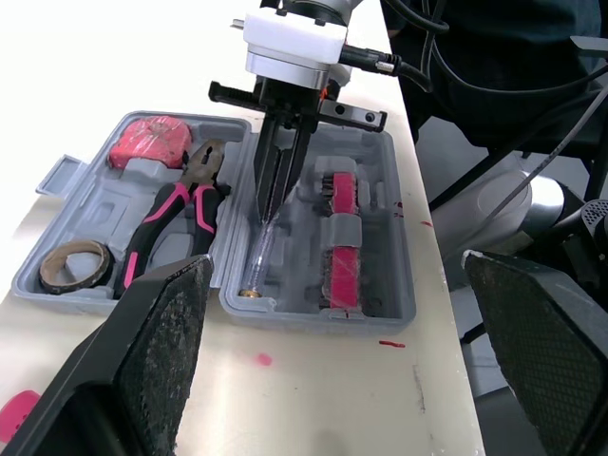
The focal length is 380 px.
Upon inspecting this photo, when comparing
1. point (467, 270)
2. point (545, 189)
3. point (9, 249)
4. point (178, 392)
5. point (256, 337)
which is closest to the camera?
point (178, 392)

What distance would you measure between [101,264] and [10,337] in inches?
2.77

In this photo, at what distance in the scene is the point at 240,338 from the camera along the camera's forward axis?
232mm

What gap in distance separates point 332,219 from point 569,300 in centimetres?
19.8

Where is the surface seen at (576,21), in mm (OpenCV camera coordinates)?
(515, -399, 709)

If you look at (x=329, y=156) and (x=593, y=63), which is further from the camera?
(x=593, y=63)

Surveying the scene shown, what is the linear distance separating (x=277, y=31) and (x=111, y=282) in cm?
17.6

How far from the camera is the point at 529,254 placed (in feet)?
1.29

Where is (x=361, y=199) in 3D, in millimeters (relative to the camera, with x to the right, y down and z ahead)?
(41, -22, 282)

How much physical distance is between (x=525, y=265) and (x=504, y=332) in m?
0.02

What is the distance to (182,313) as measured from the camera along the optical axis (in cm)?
8.0

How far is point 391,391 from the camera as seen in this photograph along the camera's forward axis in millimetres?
216

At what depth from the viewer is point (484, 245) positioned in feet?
1.35

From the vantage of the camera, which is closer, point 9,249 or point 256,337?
point 256,337

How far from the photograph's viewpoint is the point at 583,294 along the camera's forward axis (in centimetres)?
7.1

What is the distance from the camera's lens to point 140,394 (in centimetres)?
6.1

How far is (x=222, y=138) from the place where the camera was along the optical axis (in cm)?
33.4

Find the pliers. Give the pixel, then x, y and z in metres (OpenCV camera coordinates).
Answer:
(174, 211), at (-0.093, -0.013, 0.262)
